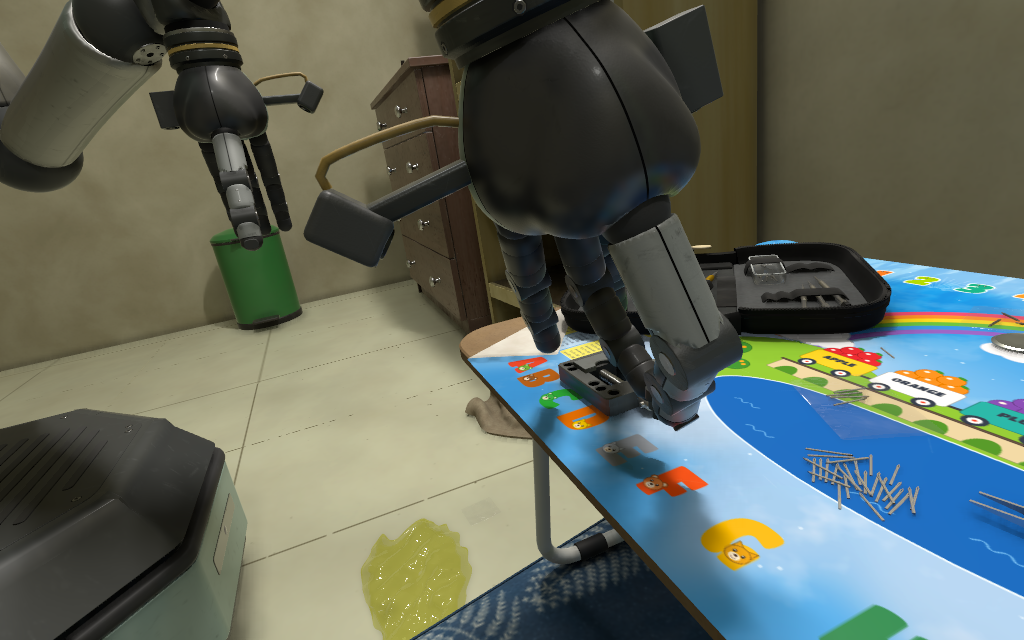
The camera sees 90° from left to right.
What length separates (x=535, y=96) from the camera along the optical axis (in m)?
0.144

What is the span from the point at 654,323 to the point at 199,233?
237.0 centimetres

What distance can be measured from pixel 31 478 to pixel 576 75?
71.0 cm

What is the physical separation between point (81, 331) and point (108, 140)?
75.4 cm

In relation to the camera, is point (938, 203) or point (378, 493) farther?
point (378, 493)

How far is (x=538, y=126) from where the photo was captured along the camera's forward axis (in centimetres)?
14.5

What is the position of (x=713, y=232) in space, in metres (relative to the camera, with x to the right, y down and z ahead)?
(0.318, -0.138, 0.807)

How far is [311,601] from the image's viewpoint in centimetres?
66.0

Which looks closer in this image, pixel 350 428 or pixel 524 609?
pixel 524 609

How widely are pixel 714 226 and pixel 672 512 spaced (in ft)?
2.249

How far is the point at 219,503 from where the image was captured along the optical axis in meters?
0.640

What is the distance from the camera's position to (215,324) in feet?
7.141

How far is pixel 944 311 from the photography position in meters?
0.357

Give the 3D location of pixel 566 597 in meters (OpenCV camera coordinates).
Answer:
(0.053, 0.272, 0.501)

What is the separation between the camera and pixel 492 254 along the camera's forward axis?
1.279m

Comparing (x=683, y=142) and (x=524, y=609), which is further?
(x=524, y=609)

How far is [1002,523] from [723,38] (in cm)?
74.1

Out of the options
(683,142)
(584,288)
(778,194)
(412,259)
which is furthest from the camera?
(412,259)

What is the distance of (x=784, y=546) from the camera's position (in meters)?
0.185

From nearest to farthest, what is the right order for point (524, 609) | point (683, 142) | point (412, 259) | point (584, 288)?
point (683, 142) < point (584, 288) < point (524, 609) < point (412, 259)

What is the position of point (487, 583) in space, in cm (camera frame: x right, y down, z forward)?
(-3.1, 33.3, 64.6)

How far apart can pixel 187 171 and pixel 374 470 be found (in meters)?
1.742

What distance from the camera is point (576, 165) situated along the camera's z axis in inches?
5.56
